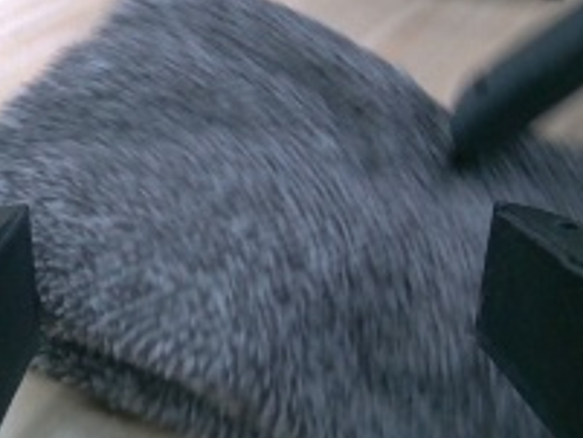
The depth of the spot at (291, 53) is 5.8 inches.
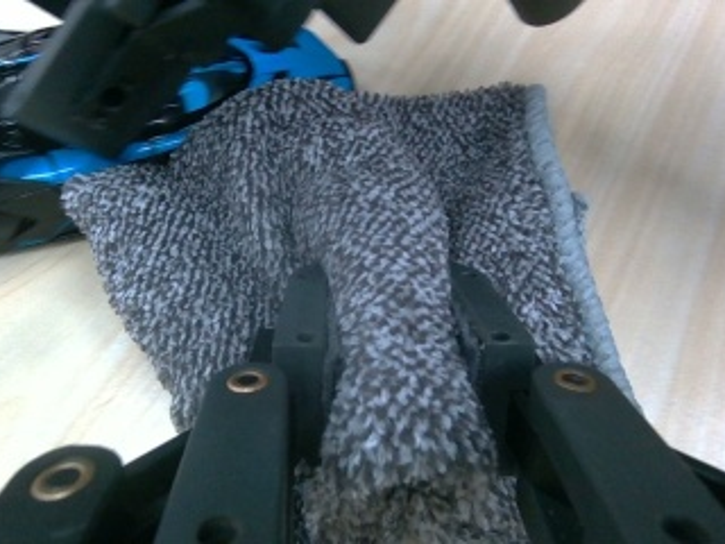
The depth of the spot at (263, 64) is 5.5 inches.
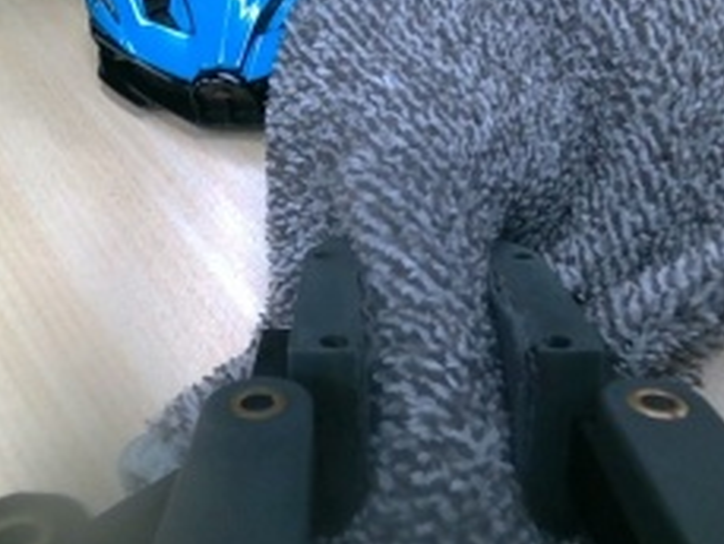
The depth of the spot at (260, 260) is 5.5 inches.
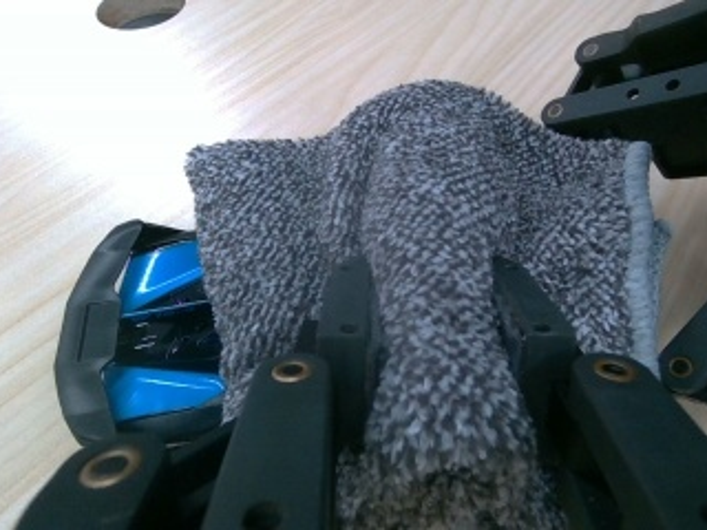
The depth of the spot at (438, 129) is 4.1 inches.
